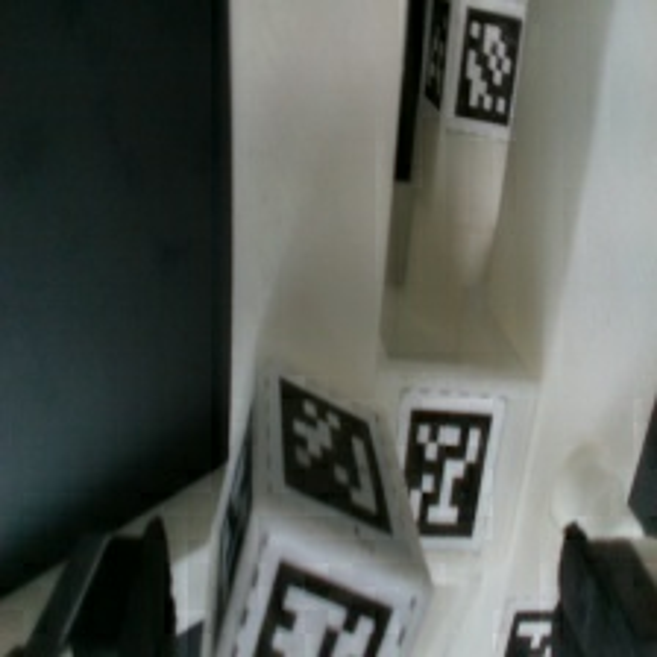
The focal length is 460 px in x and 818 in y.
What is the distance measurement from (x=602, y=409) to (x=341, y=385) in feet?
0.205

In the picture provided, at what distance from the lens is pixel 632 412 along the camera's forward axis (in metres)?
0.110

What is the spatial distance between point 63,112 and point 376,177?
0.140 meters

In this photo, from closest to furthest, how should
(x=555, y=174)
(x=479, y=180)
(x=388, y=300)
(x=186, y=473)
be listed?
(x=555, y=174), (x=479, y=180), (x=388, y=300), (x=186, y=473)

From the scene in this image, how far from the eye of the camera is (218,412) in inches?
8.30

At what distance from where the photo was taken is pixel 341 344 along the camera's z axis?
0.307ft

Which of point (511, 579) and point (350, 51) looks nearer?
point (350, 51)

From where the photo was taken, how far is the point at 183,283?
0.637ft

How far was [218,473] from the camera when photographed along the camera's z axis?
21.6 centimetres

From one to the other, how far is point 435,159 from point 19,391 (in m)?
0.177

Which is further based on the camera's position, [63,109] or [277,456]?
[63,109]

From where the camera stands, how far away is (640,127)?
0.094m

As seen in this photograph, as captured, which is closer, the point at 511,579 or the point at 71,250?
the point at 511,579

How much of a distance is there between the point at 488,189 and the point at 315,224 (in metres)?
0.103

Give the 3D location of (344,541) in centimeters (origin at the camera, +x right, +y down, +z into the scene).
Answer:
(0.2, 1.9, 7.1)

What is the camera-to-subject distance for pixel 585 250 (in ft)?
0.324

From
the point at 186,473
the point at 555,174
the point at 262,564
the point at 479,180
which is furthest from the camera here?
the point at 186,473

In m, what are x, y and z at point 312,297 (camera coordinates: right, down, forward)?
(-0.004, -0.003, 0.090)

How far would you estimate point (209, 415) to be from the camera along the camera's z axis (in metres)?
0.210

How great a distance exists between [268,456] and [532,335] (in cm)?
6.6

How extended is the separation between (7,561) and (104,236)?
0.105m

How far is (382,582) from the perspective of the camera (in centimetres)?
7.2

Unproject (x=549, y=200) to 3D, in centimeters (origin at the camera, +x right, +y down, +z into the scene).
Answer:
(4.8, -1.5, 10.3)
